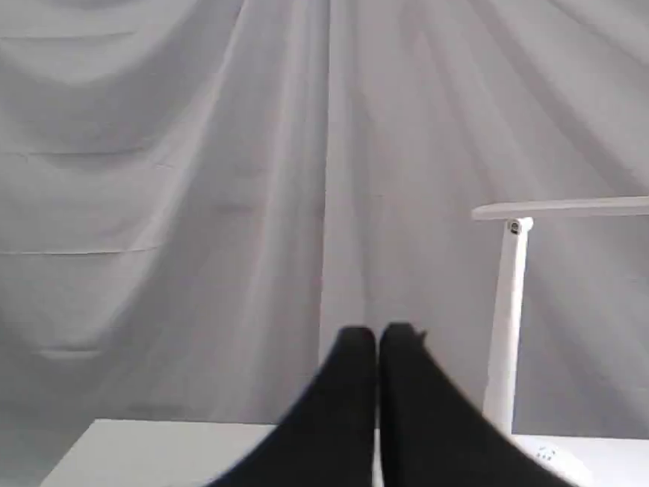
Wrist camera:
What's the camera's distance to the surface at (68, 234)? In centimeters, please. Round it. 176 cm.
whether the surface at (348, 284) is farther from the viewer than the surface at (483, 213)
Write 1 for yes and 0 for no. 1
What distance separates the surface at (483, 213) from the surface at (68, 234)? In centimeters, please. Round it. 134 cm.
